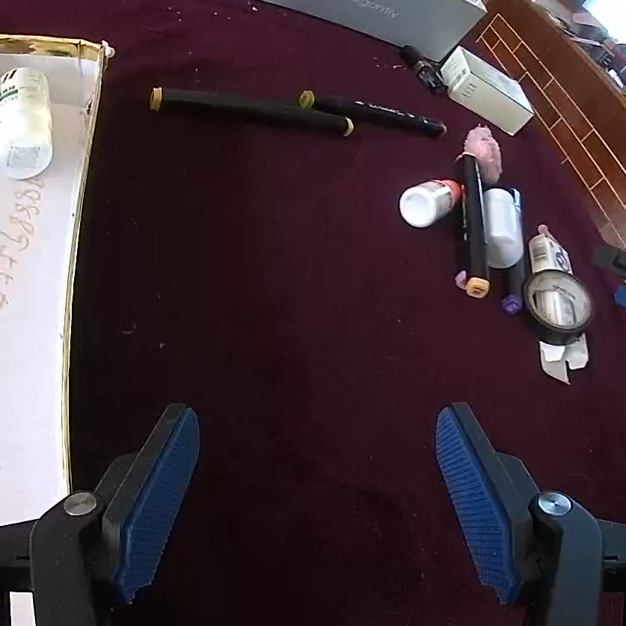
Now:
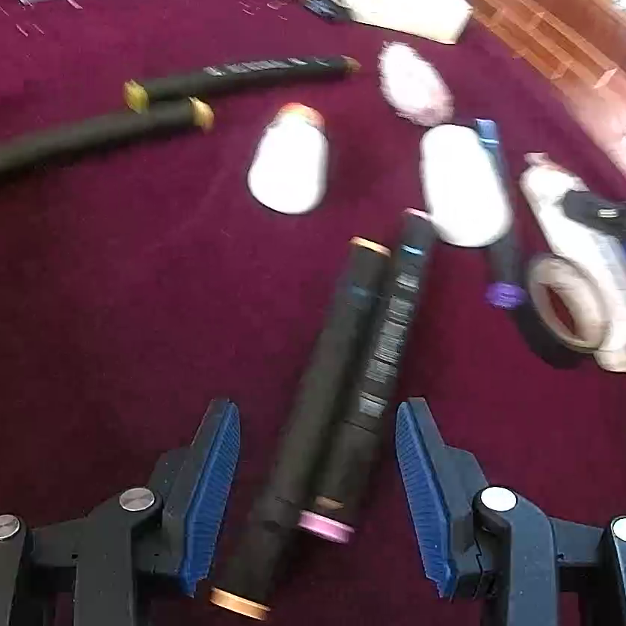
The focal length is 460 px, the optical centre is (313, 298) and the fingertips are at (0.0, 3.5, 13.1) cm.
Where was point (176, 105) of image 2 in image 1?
[333, 115]
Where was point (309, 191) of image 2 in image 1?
[427, 214]
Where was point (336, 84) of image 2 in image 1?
[431, 139]
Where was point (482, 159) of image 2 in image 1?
[512, 215]
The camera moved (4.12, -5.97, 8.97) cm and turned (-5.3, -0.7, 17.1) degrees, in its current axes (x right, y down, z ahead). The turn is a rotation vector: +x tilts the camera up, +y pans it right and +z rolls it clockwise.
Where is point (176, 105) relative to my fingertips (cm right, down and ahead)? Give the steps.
In image 1: (333, 115)
Lens distortion: too large to triangulate
Estimated depth ≈ 20.3 cm
Right of the camera ≈ -6.7 cm
Down from the camera ≈ -9.4 cm
From the fingertips = (right, down, depth) - fingertips = (-6.7, -9.4, 20.3) - (0.0, 3.5, 13.1) = (-6.7, -12.9, 7.2) cm
Between the fingers? no
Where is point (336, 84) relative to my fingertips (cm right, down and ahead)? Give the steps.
In image 1: (431, 139)
Lens distortion: too large to triangulate
Estimated depth ≈ 27.0 cm
Right of the camera ≈ 1.4 cm
Down from the camera ≈ -13.6 cm
From the fingertips = (right, down, depth) - fingertips = (1.4, -13.6, 27.0) - (0.0, 3.5, 13.1) = (1.4, -17.1, 13.9) cm
Between the fingers? no
